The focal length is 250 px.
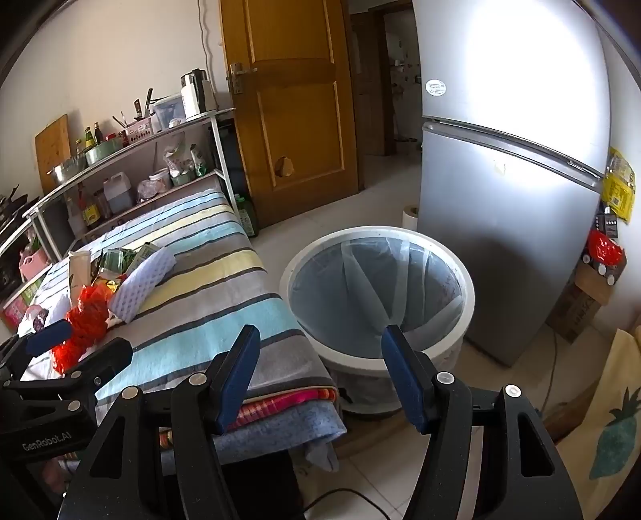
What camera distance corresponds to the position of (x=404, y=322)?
1.392ft

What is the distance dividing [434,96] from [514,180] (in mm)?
273

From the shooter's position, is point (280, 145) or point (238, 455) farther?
point (280, 145)

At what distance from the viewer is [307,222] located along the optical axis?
1426 millimetres

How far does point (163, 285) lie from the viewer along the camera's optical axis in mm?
260

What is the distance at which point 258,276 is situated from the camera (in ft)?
0.84

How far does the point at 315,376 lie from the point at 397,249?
269 millimetres

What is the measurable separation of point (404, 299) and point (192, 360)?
0.34 m

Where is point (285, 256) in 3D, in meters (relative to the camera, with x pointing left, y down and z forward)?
(0.158, -0.062, 1.180)

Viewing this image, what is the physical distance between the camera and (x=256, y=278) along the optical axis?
0.25 meters

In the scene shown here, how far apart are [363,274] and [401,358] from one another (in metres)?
0.32

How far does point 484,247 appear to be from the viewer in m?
0.51

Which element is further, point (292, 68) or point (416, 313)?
point (292, 68)

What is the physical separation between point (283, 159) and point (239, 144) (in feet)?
0.91

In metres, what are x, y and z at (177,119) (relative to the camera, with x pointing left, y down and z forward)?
(0.678, -0.722, 0.880)

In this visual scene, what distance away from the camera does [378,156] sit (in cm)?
263.4

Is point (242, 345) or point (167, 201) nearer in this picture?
point (242, 345)

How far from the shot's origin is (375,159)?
8.156 feet

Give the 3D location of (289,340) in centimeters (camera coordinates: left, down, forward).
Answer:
(2.3, 5.6, 18.8)

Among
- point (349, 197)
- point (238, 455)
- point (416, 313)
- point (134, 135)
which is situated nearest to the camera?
point (238, 455)

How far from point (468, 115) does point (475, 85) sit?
79 millimetres

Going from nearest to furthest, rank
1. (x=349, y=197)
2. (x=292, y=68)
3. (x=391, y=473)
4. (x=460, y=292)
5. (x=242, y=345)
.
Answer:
1. (x=242, y=345)
2. (x=460, y=292)
3. (x=391, y=473)
4. (x=292, y=68)
5. (x=349, y=197)

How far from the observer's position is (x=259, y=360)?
0.17 m
